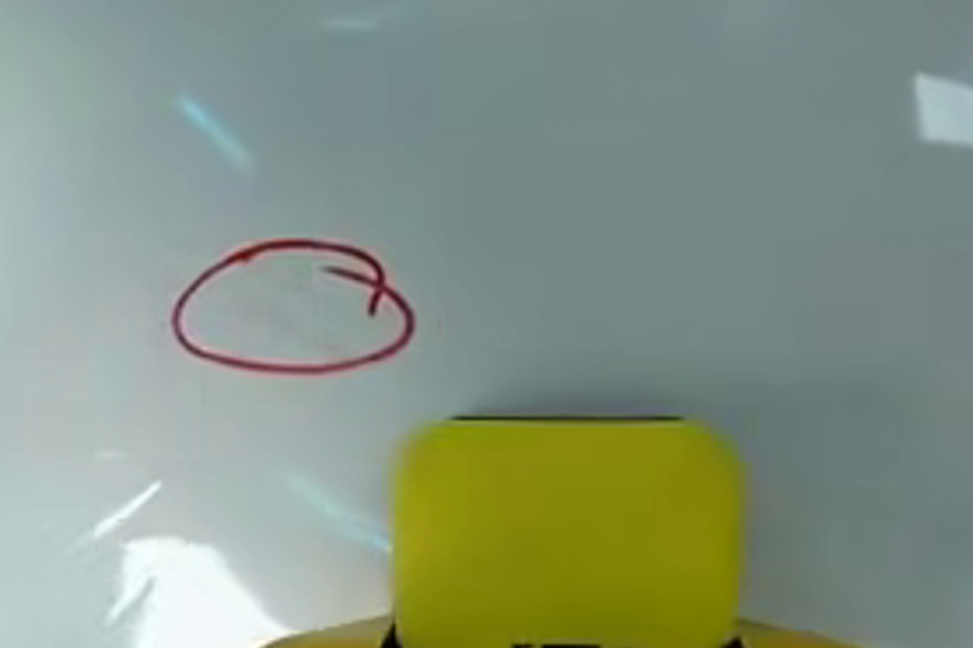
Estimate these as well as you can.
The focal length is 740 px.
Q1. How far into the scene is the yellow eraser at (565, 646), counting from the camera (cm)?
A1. 8.9 cm

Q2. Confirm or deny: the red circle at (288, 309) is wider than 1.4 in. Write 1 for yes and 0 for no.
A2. 0

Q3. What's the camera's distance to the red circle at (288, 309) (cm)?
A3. 13.0 cm

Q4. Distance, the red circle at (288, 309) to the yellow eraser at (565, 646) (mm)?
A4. 79 mm

